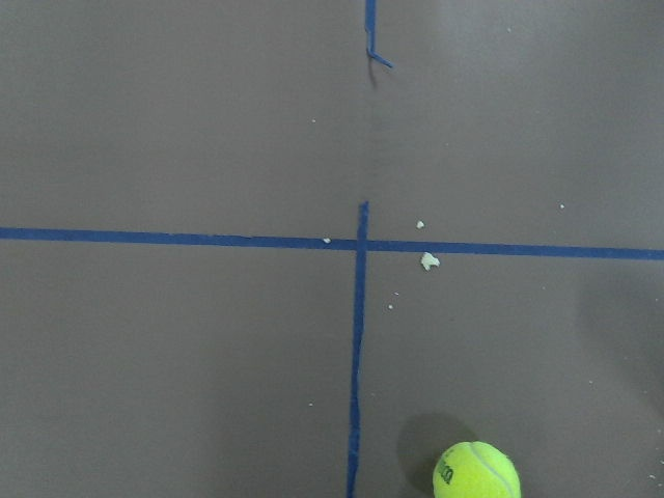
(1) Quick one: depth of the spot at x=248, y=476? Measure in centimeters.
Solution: 41.3
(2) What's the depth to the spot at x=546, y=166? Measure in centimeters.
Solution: 45.0
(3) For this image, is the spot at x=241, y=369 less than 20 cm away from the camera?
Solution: no
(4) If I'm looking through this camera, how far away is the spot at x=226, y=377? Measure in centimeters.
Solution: 41.7
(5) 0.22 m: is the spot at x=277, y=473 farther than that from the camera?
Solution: yes
